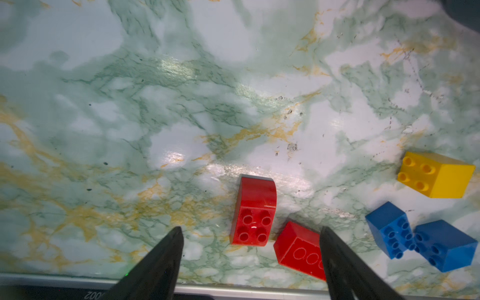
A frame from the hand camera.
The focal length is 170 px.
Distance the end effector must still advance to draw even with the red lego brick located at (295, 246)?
37 millimetres
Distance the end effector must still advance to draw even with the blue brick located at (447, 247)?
47 millimetres
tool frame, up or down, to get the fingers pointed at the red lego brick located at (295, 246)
down
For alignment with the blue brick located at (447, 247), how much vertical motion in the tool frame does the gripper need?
down by 90 millimetres
